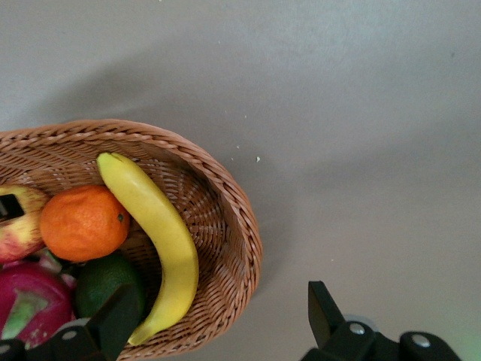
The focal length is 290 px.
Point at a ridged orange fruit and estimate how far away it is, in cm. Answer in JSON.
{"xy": [83, 223], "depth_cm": 25.4}
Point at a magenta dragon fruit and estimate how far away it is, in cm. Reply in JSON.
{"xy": [31, 301], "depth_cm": 25.9}
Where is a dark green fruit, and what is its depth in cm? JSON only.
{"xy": [105, 282], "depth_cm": 27.6}
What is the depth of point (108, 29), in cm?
27.7
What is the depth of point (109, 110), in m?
0.296
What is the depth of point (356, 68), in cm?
28.5
